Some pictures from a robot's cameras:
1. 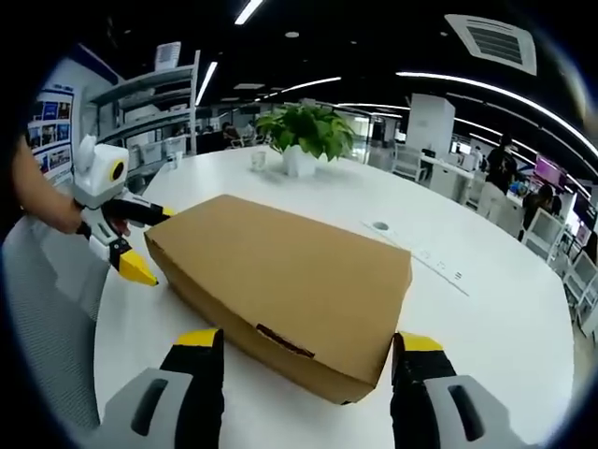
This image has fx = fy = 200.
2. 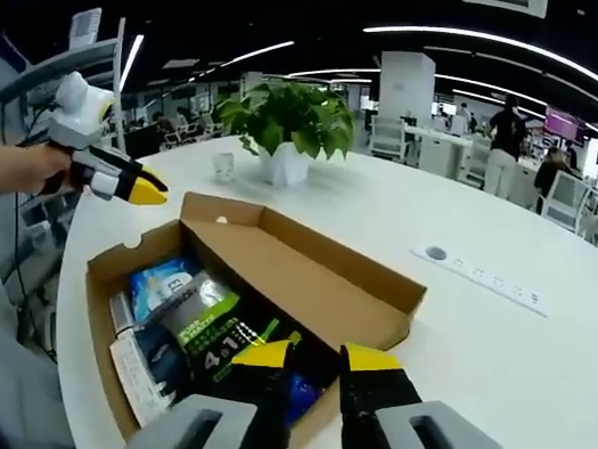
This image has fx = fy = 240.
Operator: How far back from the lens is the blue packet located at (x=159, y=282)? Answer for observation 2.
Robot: 10.9in.
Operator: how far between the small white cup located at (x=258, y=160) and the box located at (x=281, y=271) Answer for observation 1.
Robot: 30.1in.
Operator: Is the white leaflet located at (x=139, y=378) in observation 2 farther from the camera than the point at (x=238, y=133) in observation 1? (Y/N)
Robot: N.
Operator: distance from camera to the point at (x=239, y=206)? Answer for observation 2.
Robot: 15.2in.
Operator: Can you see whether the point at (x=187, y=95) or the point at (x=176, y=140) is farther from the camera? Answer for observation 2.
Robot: The point at (x=187, y=95).
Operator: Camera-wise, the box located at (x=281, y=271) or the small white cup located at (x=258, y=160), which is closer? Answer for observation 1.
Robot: The box.
